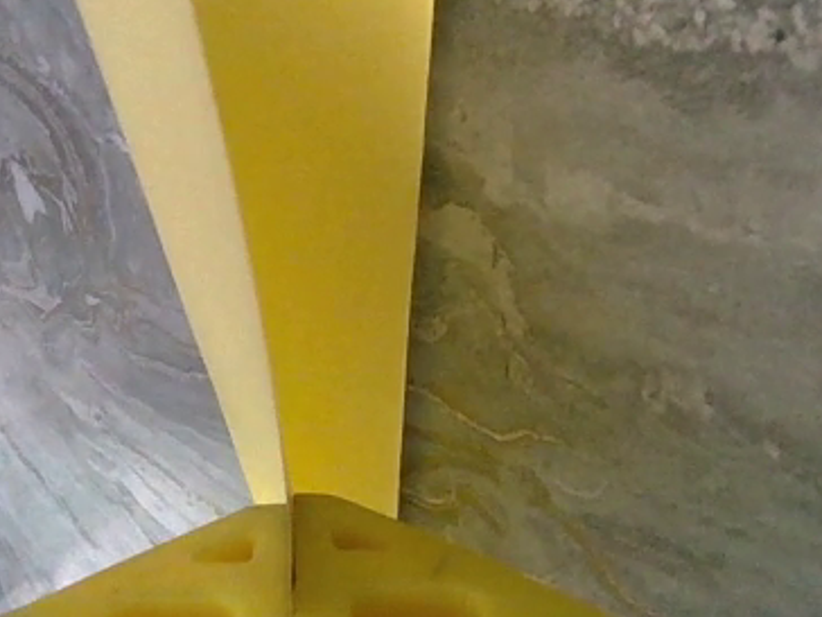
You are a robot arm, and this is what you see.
Report fingertip-to-paper seen at 315,120 range. Round it.
~2 in

